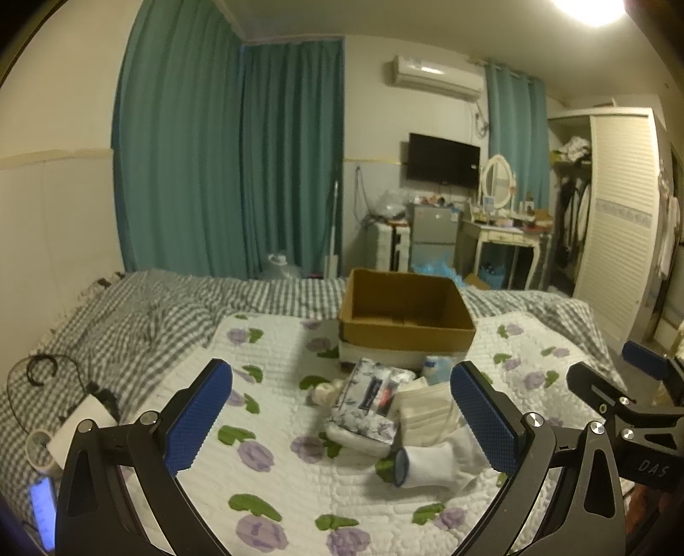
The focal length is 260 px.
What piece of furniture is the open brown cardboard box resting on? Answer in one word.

Bed

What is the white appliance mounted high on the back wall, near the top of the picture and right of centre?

An air conditioner

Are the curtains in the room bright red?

No, the curtains are teal.

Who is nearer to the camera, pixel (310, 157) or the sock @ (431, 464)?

The sock @ (431, 464).

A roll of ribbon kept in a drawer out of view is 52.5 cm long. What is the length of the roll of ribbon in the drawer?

52.5 cm

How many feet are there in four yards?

There are 12 feet in four yards.

